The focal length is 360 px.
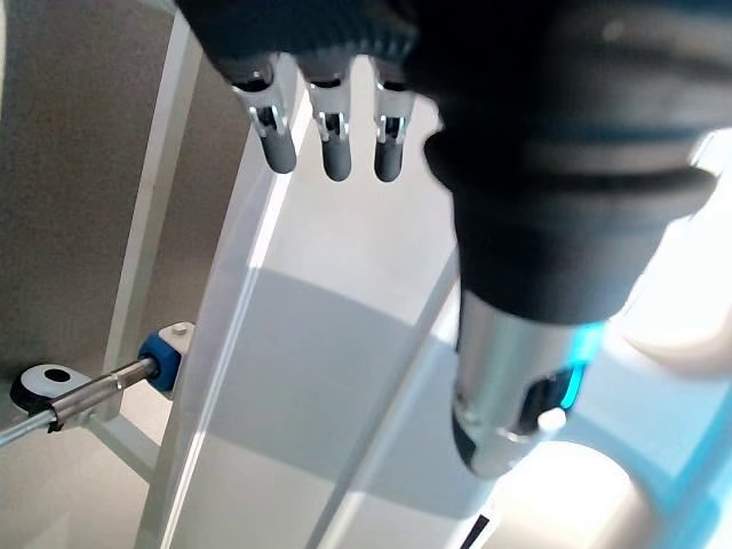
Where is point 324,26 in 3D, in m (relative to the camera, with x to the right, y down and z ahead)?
(-0.009, -0.047, 0.063)

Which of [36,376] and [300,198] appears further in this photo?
[36,376]

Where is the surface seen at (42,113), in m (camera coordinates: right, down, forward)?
(-0.408, -0.221, 0.434)

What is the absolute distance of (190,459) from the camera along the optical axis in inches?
11.32

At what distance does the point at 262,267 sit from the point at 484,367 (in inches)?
7.63

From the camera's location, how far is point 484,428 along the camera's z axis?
3.49 inches

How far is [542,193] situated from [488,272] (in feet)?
0.06

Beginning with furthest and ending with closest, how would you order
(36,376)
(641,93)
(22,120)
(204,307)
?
(36,376)
(22,120)
(204,307)
(641,93)

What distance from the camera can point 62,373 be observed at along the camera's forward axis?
0.59 metres

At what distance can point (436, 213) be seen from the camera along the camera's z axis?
200mm

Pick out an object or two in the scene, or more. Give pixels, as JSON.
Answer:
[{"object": "blue-collared metal fitting", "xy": [160, 356]}]

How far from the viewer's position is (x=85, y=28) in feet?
1.40

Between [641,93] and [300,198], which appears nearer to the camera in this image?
[641,93]

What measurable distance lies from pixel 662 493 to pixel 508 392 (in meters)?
0.17

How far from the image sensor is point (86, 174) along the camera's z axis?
0.51m

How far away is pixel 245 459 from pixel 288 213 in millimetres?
186

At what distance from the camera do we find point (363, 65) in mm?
194

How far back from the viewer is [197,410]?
0.28 meters
